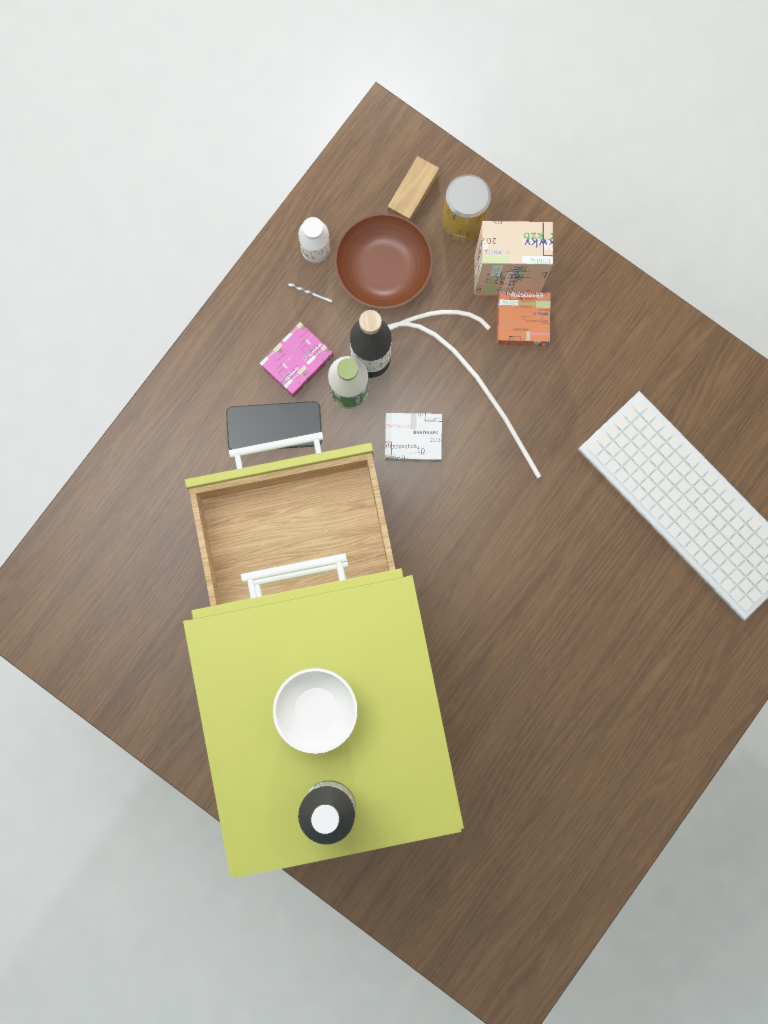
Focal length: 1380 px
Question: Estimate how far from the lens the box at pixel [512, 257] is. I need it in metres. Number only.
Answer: 1.97

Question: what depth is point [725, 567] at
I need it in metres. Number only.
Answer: 2.08

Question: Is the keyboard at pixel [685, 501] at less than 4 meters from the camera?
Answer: yes

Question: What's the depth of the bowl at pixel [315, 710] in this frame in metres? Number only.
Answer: 1.67

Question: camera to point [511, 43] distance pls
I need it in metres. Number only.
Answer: 2.88

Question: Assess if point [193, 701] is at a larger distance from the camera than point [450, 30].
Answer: no

